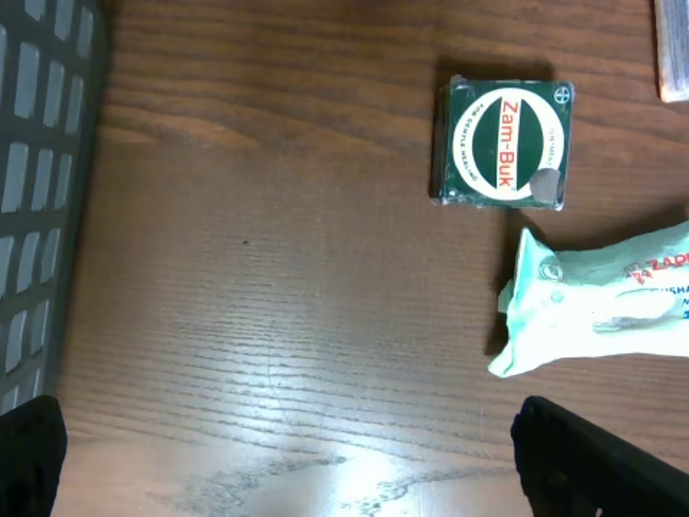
[request] Find how much the green Zam-Buk tin located at (503, 128) is above or below the end effector axis, per the wrist camera. Give it in metres.
[reply] Up 0.029 meters.
[request] Is the wipes pack located at (633, 296) found on the right side of the jaws from the camera's view?
[reply] Yep.
[request] In this picture, the green Zam-Buk tin located at (503, 128) is left of the gripper or right?
[reply] Right.
